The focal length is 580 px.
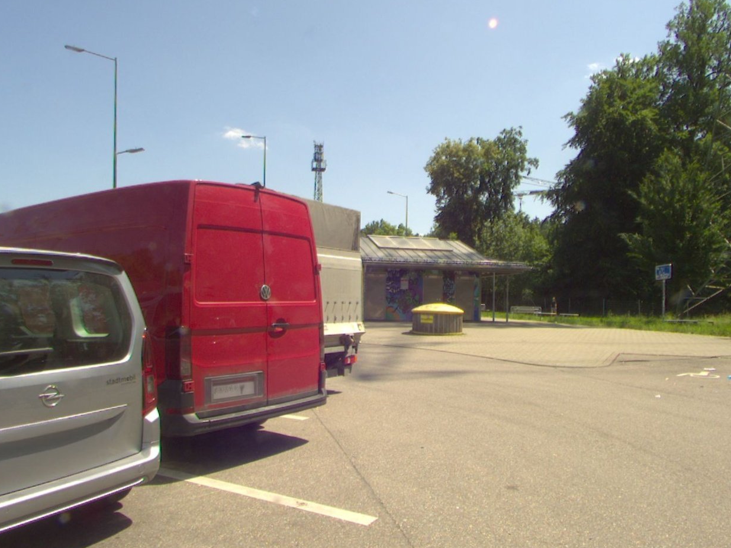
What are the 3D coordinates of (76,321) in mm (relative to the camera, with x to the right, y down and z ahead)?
(-2152, 338, 4301)

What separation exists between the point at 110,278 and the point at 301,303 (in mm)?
2361

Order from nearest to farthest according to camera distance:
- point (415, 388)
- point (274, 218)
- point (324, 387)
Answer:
point (274, 218) < point (324, 387) < point (415, 388)

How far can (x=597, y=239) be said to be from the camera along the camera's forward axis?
2061 inches

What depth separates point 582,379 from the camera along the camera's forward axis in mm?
10765

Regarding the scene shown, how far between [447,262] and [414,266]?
6.04ft

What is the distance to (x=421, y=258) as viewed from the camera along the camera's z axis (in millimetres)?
28837

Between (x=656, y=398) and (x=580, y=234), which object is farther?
(x=580, y=234)

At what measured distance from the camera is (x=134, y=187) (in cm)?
545

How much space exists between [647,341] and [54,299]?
61.7ft

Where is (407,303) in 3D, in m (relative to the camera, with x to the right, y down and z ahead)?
(2.15, 1.47, 29.64)

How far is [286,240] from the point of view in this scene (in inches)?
229

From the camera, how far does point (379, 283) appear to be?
29.2m

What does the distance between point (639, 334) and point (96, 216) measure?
2165cm

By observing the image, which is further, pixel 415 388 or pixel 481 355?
pixel 481 355

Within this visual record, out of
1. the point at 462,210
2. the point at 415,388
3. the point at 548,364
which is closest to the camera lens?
the point at 415,388

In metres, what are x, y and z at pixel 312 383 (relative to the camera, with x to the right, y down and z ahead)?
(-0.55, 1.09, 6.01)

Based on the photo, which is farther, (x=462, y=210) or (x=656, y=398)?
(x=462, y=210)

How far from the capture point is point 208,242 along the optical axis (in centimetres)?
508

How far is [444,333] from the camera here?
67.9 feet

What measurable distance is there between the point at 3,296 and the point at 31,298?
0.14 metres

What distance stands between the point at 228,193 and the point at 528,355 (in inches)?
462

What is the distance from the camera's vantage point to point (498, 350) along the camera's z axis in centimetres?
1670
